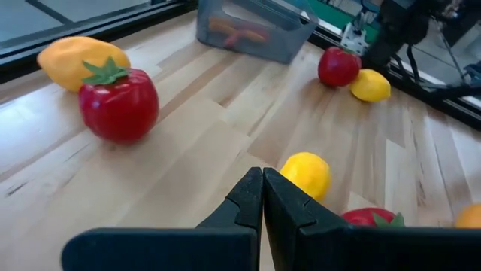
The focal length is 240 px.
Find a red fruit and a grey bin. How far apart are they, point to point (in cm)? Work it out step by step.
Red fruit: pixel (340, 64), depth: about 39.3 cm
Grey bin: pixel (261, 28), depth: about 38.0 cm
Difference across the image: about 13.9 cm
Depth difference = 39.3 - 38.0 = 1.3 cm
Total distance = sqrt(difference across the image^2 + depth difference^2) = sqrt(13.9^2 + 1.3^2) = 14.0 cm
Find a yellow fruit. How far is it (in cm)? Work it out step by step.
Pixel: (304, 169)
Edge pixels: (290, 157), (328, 187)
Apparent size = sqrt((328 - 290)^2 + (187 - 157)^2) = 48 px
Actual size: about 4.4 cm
Distance from the camera = focal length * actual size / apparent size = 240 * 4.4 / 48 = 22.0 cm
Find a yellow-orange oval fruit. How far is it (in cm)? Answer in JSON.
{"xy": [72, 50], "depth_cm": 22.2}
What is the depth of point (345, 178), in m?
0.293
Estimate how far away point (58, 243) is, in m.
0.167
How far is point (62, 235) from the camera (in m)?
0.171
